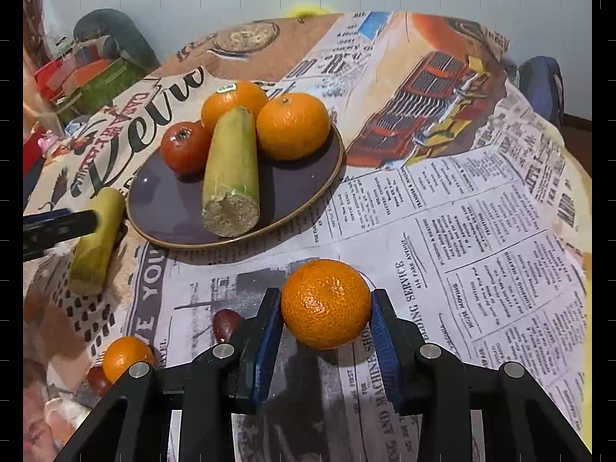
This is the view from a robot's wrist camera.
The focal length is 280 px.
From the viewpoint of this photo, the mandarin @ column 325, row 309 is 4 inches away.
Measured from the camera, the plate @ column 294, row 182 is 9 inches away.
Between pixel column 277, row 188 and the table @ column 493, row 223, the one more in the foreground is the table @ column 493, row 223.
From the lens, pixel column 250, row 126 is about 8 inches away.
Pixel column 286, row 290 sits 4 inches from the camera.
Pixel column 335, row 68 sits 13 inches from the camera.
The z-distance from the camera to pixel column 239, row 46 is 17 inches.
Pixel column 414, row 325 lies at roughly 4 inches from the camera.
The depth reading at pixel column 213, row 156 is 7 inches.
